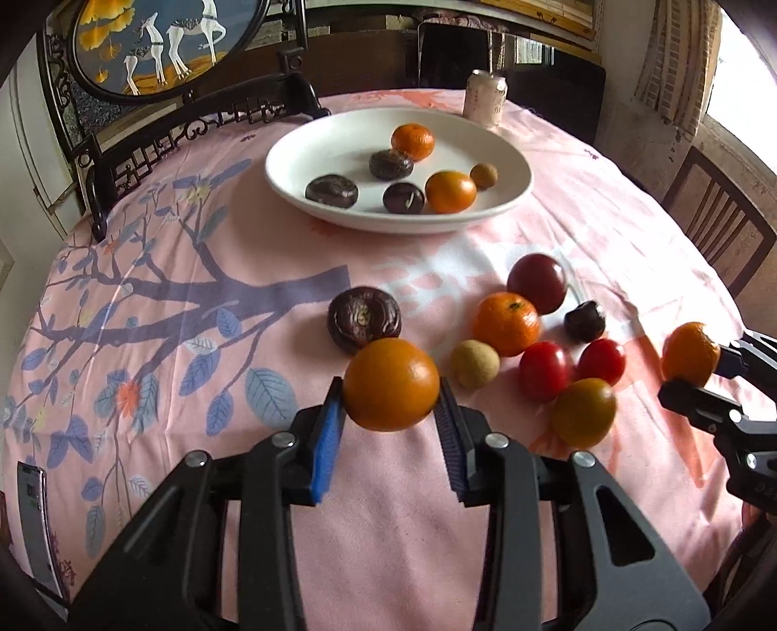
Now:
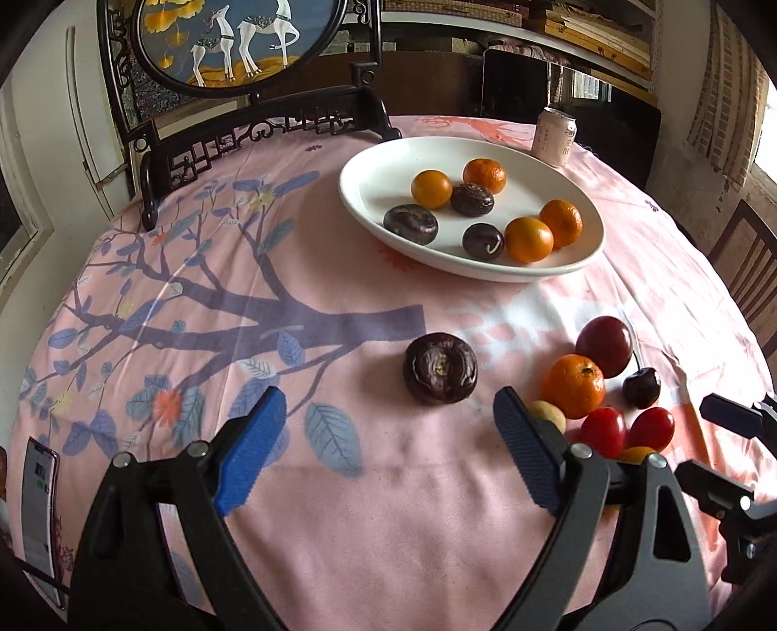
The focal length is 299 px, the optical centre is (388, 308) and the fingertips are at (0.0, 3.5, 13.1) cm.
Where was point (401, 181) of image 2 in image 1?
[329, 156]
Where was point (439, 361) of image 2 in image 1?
[360, 312]
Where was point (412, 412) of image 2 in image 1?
[340, 364]
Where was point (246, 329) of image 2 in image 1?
[189, 313]
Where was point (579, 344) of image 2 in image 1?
[509, 284]
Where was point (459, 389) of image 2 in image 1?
[381, 335]
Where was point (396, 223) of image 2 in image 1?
[318, 193]
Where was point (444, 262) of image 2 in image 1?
[363, 222]
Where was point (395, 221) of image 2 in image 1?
[317, 192]
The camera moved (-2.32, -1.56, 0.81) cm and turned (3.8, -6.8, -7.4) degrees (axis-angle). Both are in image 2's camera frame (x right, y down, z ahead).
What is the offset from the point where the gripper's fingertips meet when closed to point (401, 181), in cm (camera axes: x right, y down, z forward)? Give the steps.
Same point in image 1: (329, 156)
Lens distortion: too large to triangulate
Depth ≈ 29.7 cm
Right of the camera ≈ 1.4 cm
Down from the camera ≈ -13.4 cm
Offset = (right, down, depth) - fingertips = (1.4, -13.4, 29.7) - (0.0, 3.5, 13.1) = (1.4, -16.9, 16.6) cm
Between the fingers? no
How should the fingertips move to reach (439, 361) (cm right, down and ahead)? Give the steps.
Same point in image 1: (360, 312)
Lens distortion: small
Without the rotation = (360, 312) rotated by (-3.8, 6.8, 7.4) degrees = (394, 330)
Disparity in x = 394 - 439 = -45 px
Pixels from centre = 394 - 388 = 6 px
Depth = (focal length × move right - pixels from centre × move ahead) / disparity = (299 × (-2.32) - 6 × 0.81) / (-45) = (-693.68 - 4.86) / (-45) = -698.54 / (-45) = 15.5 cm
Right of the camera = (x - centre x) × depth / focal length = (439 - 388) × 15.5 / 299 = 2.6 cm
Down from the camera = (y - centre y) × depth / focal length = (361 - 308) × 15.5 / 299 = 2.7 cm
Offset = (right, down, depth) - fingertips = (2.6, 2.7, 15.5) - (0.0, 3.5, 13.1) = (2.6, -0.8, 2.4) cm
Between the fingers? no
